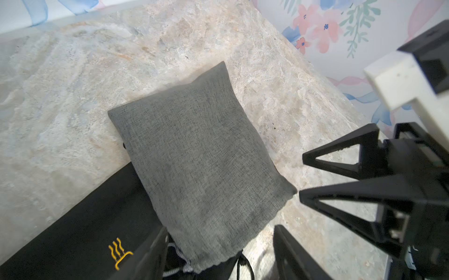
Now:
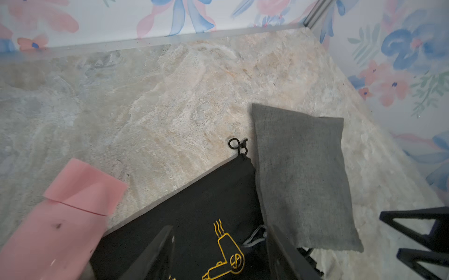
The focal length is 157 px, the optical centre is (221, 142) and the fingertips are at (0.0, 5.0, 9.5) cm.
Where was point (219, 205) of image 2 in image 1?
[114, 223]
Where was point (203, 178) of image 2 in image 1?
[85, 198]
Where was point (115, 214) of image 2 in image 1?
out of view
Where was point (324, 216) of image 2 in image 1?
[232, 204]
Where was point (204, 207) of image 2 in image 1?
[93, 231]
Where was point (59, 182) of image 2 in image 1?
out of view
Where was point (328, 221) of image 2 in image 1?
[241, 203]
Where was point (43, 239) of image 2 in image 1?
out of view
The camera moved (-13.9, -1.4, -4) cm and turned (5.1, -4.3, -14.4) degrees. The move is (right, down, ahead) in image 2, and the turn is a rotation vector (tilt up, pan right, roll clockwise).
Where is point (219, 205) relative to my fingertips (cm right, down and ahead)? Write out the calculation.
Same point in image 1: (114, 223)
Lens distortion: small
Without the rotation = (114, 223) rotated by (-5.1, 4.3, 14.4) degrees = (108, 208)
Disparity in x = 108 - 219 = -111 px
Pixels from centre = 108 - 221 = -113 px
Depth = (focal length × move right - pixels from centre × move ahead) / disparity = (157 × (-13.9) - (-113) × (-4)) / (-111) = (-2182.3 - 452) / (-111) = -2634.3 / (-111) = 23.7 cm
Right of the camera ≈ -0.3 cm
Down from the camera ≈ 9.0 cm
Offset = (right, down, depth) - fingertips = (-0.3, 9.0, 23.7) - (0.0, 5.0, 9.5) = (-0.3, 4.0, 14.2) cm
Would the fingertips close on that exact spot? no
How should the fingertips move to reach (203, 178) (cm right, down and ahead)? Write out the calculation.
Same point in image 1: (85, 198)
Lens distortion: small
Without the rotation = (85, 198) rotated by (-5.1, 4.3, 14.4) degrees = (91, 177)
Disparity in x = 91 - 203 = -112 px
Pixels from centre = 91 - 221 = -130 px
Depth = (focal length × move right - pixels from centre × move ahead) / disparity = (157 × (-13.9) - (-130) × (-4)) / (-112) = (-2182.3 - 520) / (-112) = -2702.3 / (-112) = 24.1 cm
Right of the camera ≈ -2.7 cm
Down from the camera ≈ 5.1 cm
Offset = (right, down, depth) - fingertips = (-2.7, 5.1, 24.1) - (0.0, 5.0, 9.5) = (-2.7, 0.1, 14.6) cm
Would the fingertips close on that exact spot? no
